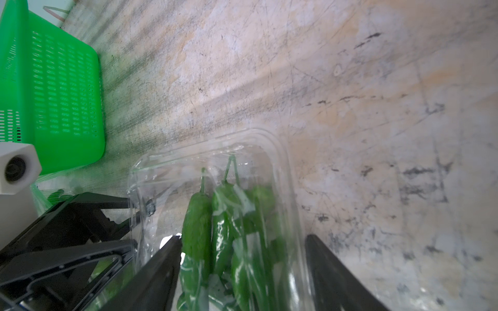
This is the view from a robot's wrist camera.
[request] The green basket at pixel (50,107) is to the right of the end effector, true? Reply YES or NO.
[reply] NO
[request] How much further along its pointing direction must the tool tip go to reach the level of the green basket? I need it in mm. Answer in a sentence.
[reply] Counting only the direction the gripper points, the green basket is ahead of the jaw tips by 175 millimetres.
